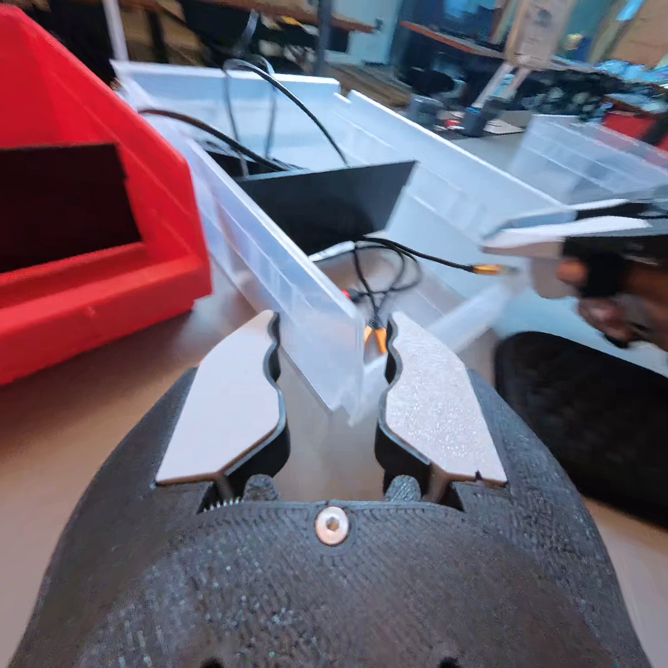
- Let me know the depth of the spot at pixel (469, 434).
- approximately 7.1 cm
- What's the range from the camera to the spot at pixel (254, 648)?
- approximately 3.8 cm
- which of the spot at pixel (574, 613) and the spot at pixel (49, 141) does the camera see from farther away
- the spot at pixel (49, 141)
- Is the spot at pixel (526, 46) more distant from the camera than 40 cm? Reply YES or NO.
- YES
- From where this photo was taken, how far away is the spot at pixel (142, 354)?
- approximately 18.3 cm
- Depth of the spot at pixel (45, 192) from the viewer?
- approximately 17.6 cm
